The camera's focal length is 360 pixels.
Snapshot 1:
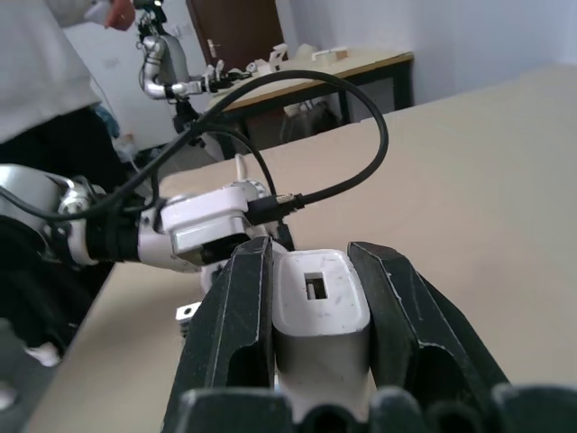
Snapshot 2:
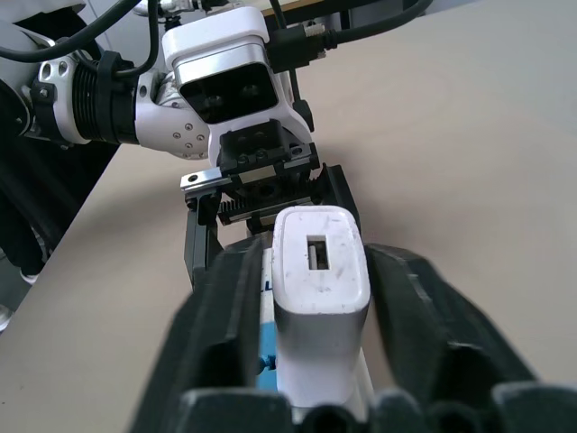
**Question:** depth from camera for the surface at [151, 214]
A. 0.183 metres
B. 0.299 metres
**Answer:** B

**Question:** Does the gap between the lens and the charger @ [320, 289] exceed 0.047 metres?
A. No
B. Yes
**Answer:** B

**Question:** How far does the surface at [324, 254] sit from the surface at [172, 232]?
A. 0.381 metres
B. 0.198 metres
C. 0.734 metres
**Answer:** B

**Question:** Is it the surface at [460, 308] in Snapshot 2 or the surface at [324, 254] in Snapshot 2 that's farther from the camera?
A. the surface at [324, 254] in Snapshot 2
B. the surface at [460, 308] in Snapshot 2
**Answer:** A

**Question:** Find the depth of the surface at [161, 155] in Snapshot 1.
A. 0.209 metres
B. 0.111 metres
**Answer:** A

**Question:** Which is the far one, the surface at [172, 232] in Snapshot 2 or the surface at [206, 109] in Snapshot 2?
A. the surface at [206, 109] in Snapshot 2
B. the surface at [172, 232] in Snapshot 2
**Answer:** B

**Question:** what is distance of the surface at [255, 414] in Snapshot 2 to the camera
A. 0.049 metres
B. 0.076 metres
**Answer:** A

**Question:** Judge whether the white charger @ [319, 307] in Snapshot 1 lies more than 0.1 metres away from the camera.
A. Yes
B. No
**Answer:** B

